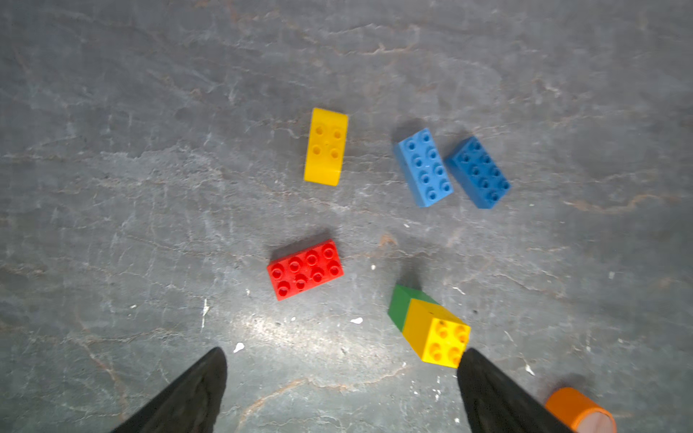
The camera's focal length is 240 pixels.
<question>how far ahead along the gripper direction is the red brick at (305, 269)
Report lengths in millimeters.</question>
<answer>113 millimeters</answer>
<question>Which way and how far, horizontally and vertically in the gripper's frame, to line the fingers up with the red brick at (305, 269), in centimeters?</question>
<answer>3.4 centimeters left, 4.8 centimeters down</answer>
